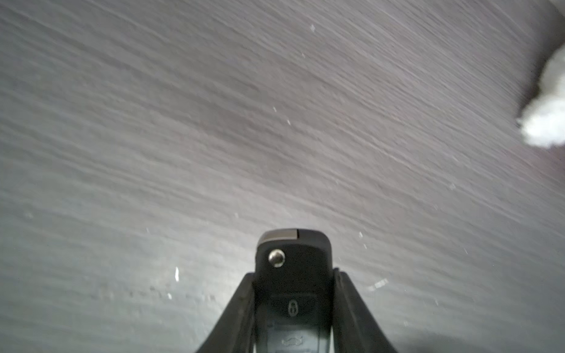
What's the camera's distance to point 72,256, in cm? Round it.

15 centimetres

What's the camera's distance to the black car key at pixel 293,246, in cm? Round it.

8 centimetres

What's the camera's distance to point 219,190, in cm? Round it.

16 centimetres

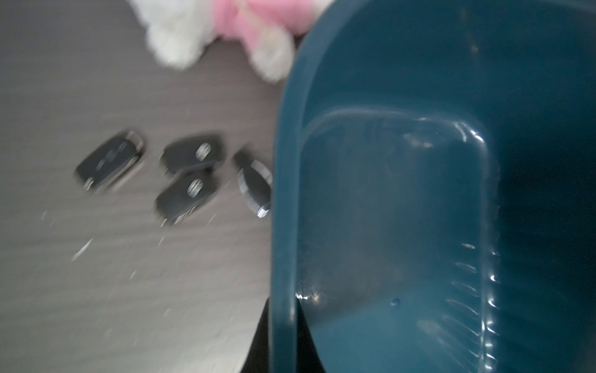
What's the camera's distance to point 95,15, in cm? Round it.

27 centimetres

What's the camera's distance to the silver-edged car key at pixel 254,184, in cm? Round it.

24 centimetres

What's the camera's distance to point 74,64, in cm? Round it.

26 centimetres

